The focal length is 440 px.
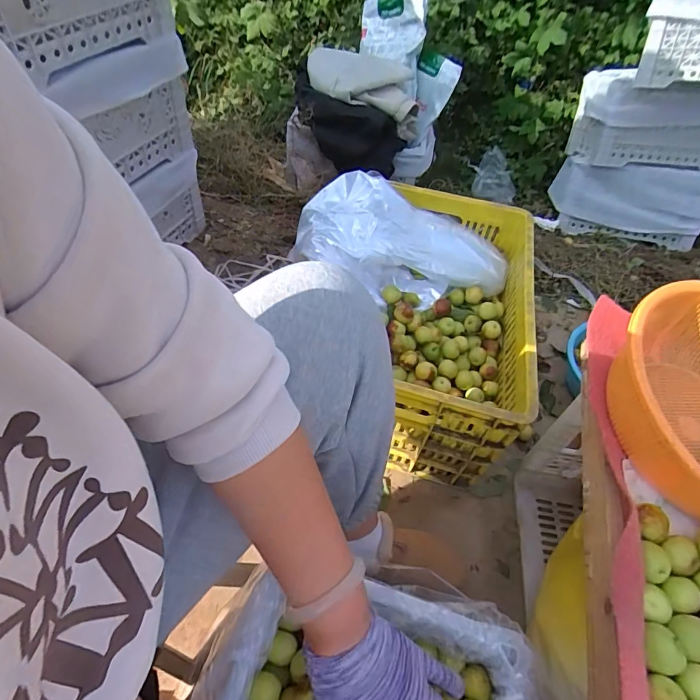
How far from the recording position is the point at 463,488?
0.82 metres

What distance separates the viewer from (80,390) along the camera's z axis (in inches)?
7.74

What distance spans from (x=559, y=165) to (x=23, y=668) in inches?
80.43

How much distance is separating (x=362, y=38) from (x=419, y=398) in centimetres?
136.9

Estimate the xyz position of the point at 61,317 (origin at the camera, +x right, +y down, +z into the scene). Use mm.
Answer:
(-129, -15, 199)

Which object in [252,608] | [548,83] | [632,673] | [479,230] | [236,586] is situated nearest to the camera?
[632,673]

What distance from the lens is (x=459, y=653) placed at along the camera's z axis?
480 millimetres

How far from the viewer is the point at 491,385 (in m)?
0.77

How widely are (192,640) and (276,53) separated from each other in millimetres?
1765

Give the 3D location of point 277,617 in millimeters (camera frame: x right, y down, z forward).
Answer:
(-79, 288, 479)

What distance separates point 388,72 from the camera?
1393 mm

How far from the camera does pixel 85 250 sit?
0.652 ft

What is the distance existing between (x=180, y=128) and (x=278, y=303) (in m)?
0.82

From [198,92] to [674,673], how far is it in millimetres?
1933

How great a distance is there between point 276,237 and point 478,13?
3.951ft

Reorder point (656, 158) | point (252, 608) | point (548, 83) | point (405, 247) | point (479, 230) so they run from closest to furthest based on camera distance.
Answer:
point (252, 608), point (405, 247), point (479, 230), point (656, 158), point (548, 83)

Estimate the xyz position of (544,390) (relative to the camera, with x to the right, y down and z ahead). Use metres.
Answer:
(0.441, 0.091, 1.006)

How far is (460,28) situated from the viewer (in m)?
1.59

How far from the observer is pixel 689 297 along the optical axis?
487 mm

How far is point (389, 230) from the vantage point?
2.680 ft

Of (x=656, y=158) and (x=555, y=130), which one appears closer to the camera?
(x=656, y=158)

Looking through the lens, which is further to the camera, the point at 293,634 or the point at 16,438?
the point at 293,634

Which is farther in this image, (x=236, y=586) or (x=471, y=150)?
(x=471, y=150)
